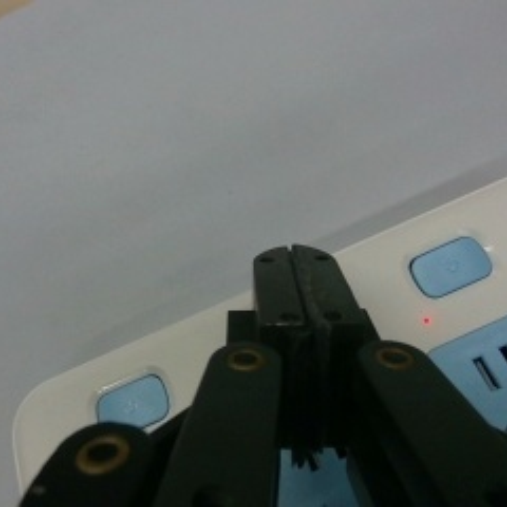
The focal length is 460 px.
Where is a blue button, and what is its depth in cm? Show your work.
Location: (448, 269)
Endpoints: (417, 284), (483, 251)
Span in the image = √((483 − 417)² + (284 − 251)²) = 74 px
Actual span ≈ 1.8 cm
Distance = focal length × actual span ÷ span in the image = 460 × 1.8 ÷ 74 = 11.2 cm
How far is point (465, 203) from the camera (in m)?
0.116
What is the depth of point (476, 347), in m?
0.102
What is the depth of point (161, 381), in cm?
11.2
